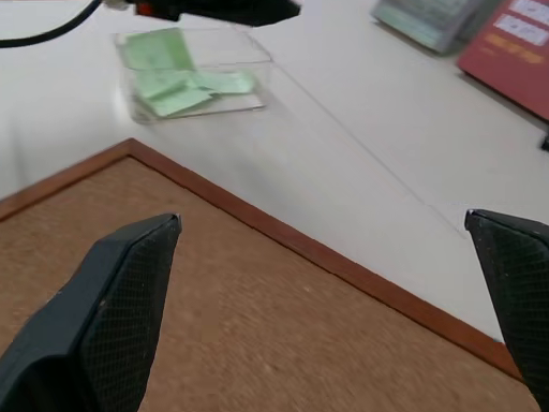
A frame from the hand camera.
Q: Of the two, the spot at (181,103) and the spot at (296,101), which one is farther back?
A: spot at (296,101)
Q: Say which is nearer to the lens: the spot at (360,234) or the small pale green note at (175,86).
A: spot at (360,234)
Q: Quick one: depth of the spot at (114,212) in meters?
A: 0.290
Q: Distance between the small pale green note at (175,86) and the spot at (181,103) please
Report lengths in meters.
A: 0.018
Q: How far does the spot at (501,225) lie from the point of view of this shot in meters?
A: 0.088
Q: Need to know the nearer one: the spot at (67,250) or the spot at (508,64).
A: spot at (67,250)
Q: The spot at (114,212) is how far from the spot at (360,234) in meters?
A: 0.179
